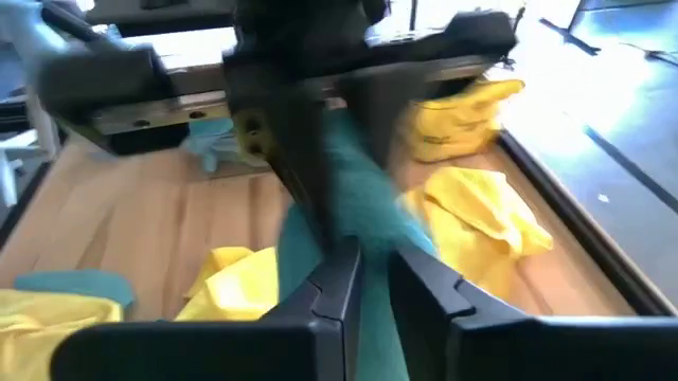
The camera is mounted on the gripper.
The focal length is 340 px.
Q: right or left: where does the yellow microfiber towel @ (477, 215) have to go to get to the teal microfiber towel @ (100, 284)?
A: left
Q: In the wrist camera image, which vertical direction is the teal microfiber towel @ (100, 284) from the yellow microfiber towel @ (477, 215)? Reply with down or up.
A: down
